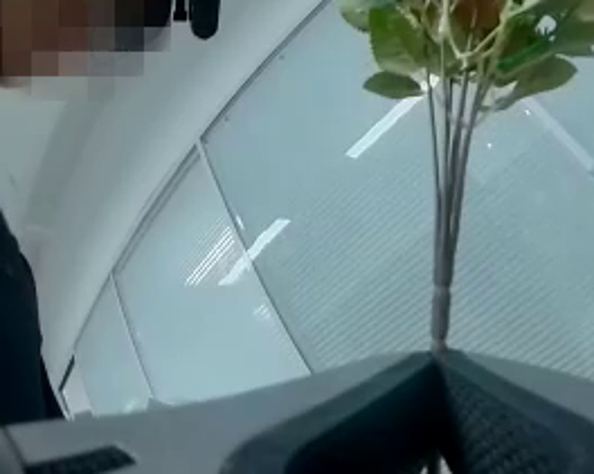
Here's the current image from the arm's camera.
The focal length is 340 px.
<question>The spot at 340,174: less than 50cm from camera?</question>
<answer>no</answer>
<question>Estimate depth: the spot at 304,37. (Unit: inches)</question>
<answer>45.6in</answer>
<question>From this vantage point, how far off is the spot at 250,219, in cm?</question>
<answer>122.6cm</answer>
